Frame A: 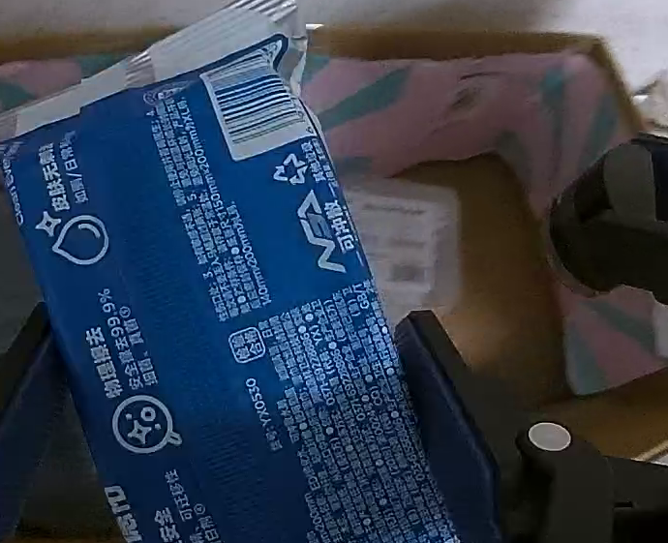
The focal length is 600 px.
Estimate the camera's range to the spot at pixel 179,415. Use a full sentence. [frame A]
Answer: Relative to the camera, the spot at pixel 179,415 sits at a depth of 9.9 centimeters.
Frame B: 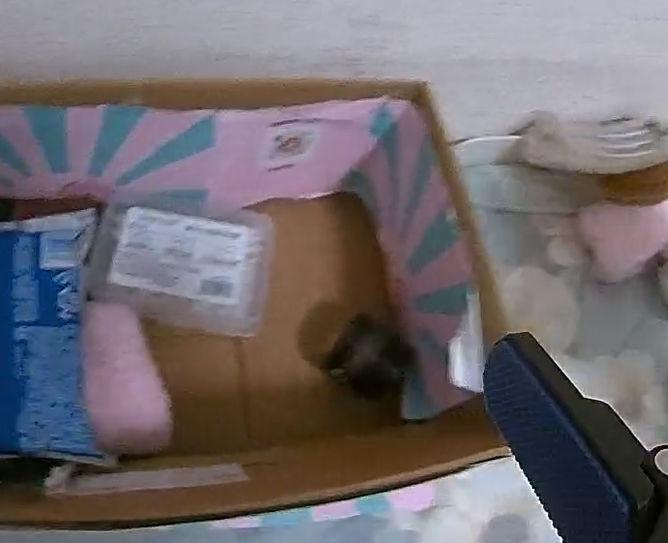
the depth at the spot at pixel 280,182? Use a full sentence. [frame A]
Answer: Seen from the camera, the spot at pixel 280,182 lies at a depth of 10.6 centimeters.
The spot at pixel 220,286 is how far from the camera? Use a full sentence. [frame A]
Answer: The spot at pixel 220,286 has a depth from the camera of 10.2 centimeters.
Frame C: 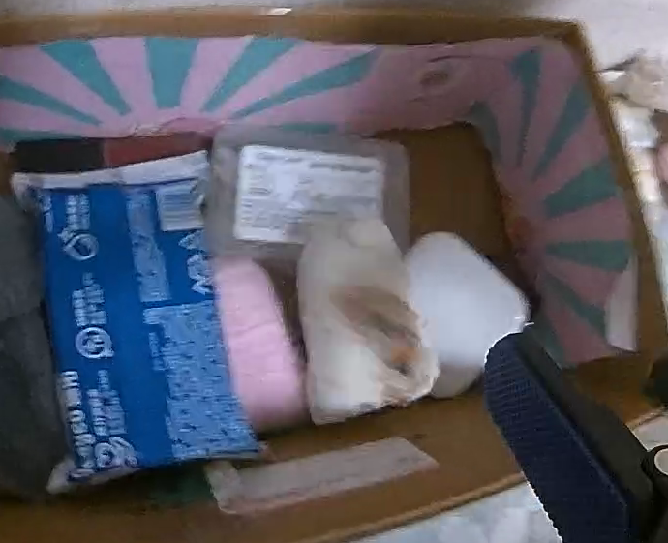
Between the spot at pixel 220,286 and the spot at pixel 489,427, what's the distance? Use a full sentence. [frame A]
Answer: A string stretched from the spot at pixel 220,286 to the spot at pixel 489,427 would measure 5.1 centimeters.
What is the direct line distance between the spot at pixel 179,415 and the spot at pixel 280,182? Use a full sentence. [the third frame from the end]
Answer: The distance of the spot at pixel 179,415 from the spot at pixel 280,182 is about 4.5 centimeters.
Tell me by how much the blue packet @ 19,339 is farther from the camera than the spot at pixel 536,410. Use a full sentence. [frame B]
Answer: The additional distance from the camera to the blue packet @ 19,339, beyond the spot at pixel 536,410, is 15.1 centimeters.
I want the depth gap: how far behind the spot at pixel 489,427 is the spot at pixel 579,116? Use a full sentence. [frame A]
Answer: The distance from the camera to the spot at pixel 579,116 exceeds that to the spot at pixel 489,427 by 18.5 centimeters.
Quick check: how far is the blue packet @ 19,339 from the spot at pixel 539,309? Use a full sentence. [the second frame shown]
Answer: As the crow flies, the blue packet @ 19,339 to the spot at pixel 539,309 is 31.9 centimeters.
